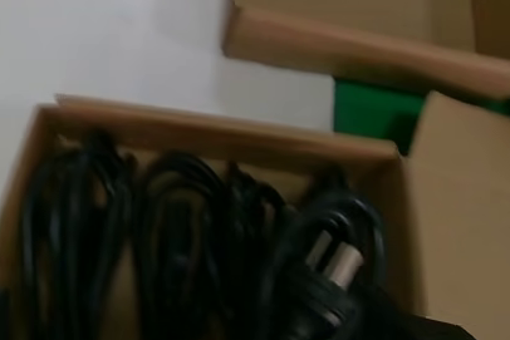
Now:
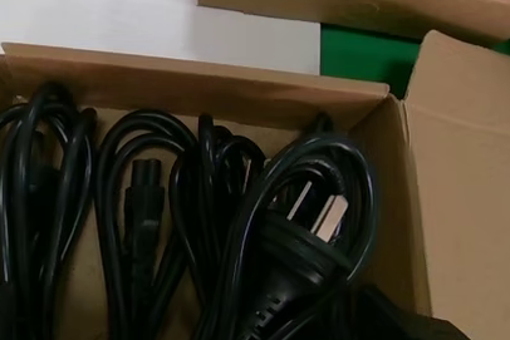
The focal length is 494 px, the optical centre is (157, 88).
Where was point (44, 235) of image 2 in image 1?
[89, 266]
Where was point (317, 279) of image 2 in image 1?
[332, 319]
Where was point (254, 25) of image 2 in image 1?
[274, 77]
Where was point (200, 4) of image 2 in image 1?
[225, 55]
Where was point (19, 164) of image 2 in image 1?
[71, 204]
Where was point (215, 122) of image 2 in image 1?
[239, 167]
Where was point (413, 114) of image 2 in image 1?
[418, 171]
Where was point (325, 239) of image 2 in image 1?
[340, 284]
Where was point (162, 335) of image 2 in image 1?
out of view
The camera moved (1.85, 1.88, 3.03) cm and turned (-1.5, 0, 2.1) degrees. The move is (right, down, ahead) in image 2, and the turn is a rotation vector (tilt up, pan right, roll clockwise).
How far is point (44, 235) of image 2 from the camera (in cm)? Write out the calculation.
Match in image 1: (89, 266)
Lens distortion: small
With the camera's turn undone = (89, 266) rotated by (1.5, 0, -2.1) degrees = (96, 254)
Parallax in x = 96 - 44 = 52 px
Pixels from centre = 96 - 157 = -61 px
Depth = (focal length * move right - pixels from centre * move ahead) / parallax = (494 * 1.85 - (-61) * 3.03) / 52 = (913.9 - (-184.83)) / 52 = 1098.73 / 52 = 21.1 cm
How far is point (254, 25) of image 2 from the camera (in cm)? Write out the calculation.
Match in image 1: (274, 77)
Lens distortion: small
With the camera's turn undone = (274, 77) rotated by (1.5, 0, -2.1) degrees = (273, 60)
Parallax in y = 60 - 25 = 35 px
Pixels from centre = 60 - 88 = -28 px
Depth = (focal length * move down - pixels from centre * move ahead) / parallax = (494 * 1.88 - (-28) * 3.03) / 35 = (928.72 - (-84.84)) / 35 = 1013.56 / 35 = 29.0 cm
